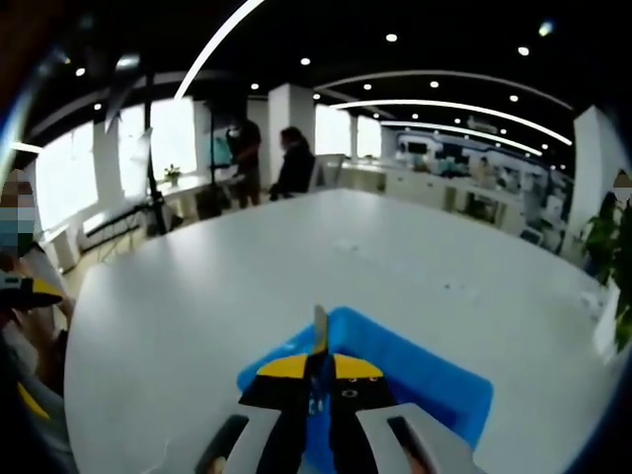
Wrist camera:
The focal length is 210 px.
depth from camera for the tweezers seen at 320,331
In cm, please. 9 centimeters.
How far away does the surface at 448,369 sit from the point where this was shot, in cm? 13 centimeters.
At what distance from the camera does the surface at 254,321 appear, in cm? 25 centimeters.
